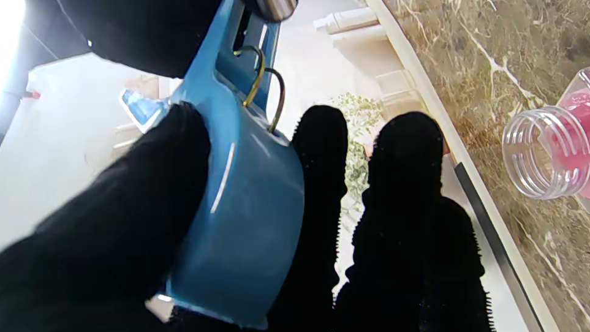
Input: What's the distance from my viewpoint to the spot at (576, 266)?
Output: 369 mm
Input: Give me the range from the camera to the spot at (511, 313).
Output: 523 mm
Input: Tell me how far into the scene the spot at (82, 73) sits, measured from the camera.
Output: 1098 mm
